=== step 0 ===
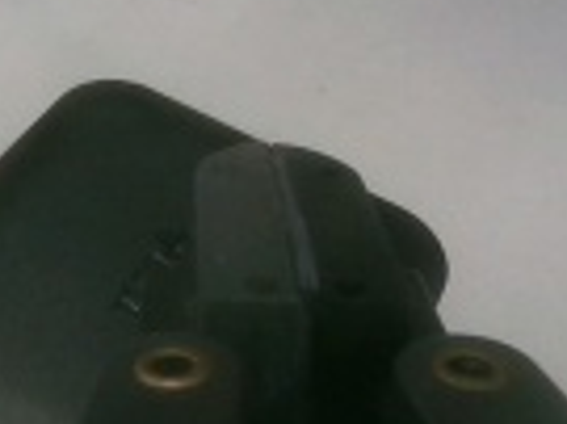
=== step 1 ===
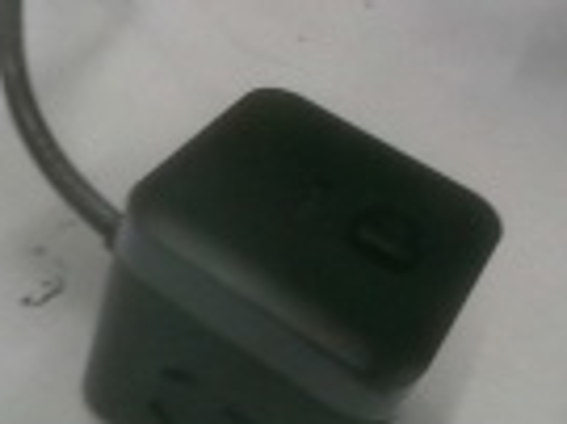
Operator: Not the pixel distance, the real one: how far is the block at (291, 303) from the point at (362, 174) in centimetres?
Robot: 4.1 centimetres
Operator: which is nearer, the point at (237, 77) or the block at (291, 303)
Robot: the block at (291, 303)
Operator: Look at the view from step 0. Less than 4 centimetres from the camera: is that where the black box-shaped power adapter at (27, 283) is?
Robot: no
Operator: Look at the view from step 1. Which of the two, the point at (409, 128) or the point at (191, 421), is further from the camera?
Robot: the point at (409, 128)
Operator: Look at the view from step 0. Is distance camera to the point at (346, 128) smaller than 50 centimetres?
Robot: yes
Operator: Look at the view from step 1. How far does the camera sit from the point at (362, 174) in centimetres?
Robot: 18.3 centimetres
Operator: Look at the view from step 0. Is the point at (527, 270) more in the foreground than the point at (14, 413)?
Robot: no
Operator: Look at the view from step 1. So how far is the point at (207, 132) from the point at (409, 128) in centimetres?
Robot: 13.9 centimetres
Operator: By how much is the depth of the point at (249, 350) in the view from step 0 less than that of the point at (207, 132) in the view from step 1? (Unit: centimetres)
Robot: 10.2 centimetres
